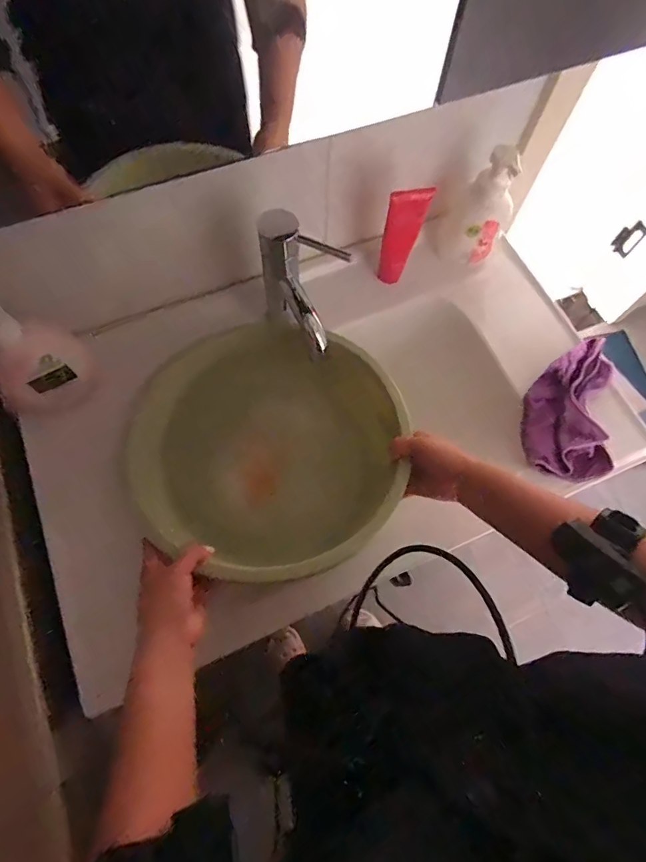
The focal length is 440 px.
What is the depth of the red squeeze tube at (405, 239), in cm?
59.5
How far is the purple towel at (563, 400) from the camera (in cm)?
61.3
